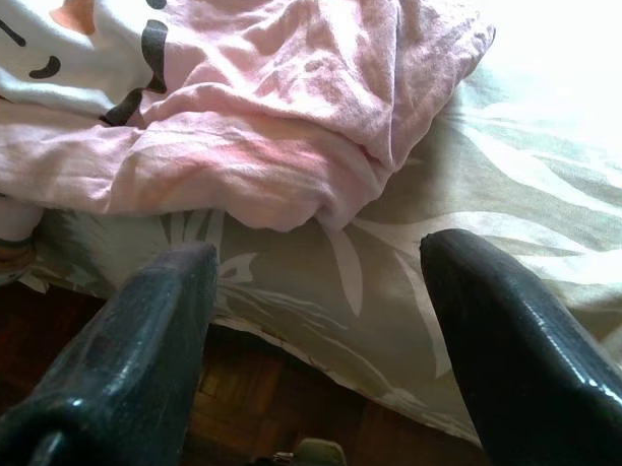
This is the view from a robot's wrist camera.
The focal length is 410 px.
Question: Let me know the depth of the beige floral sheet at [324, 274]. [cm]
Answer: 22.8 cm.

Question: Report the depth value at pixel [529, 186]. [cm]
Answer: 20.8 cm.

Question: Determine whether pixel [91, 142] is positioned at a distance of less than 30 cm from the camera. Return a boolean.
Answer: True

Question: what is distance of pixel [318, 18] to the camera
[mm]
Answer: 165 mm.

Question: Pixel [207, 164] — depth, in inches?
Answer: 6.3 in.

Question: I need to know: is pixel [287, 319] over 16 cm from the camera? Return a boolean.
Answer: True

